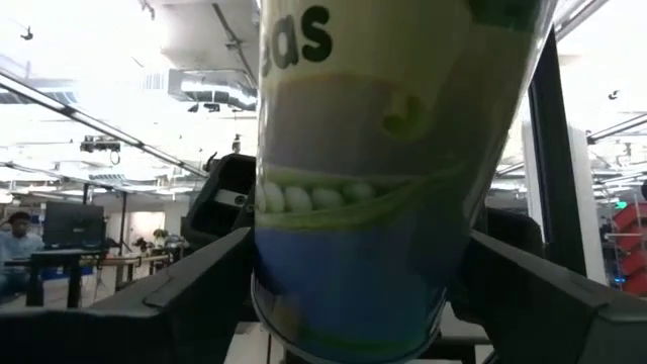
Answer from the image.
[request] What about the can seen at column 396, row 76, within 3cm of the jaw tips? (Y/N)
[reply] N
